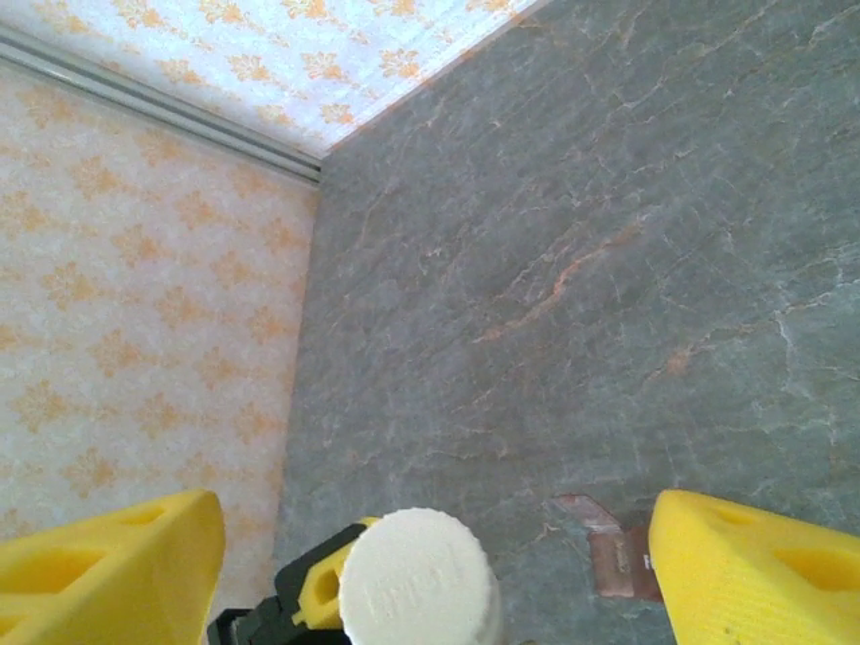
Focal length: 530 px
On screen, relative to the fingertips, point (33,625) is lower.
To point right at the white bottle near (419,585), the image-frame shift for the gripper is down.
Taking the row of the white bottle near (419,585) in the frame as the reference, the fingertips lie above it.
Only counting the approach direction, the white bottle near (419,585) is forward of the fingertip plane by 1.0 inches.
